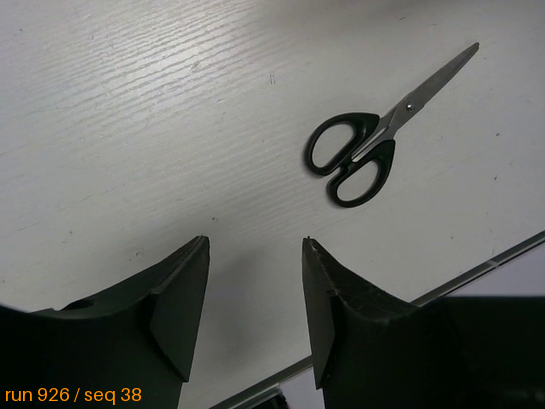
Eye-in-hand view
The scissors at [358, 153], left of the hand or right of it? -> Right.
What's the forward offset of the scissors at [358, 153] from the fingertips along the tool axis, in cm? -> Something like 9.8 centimeters.
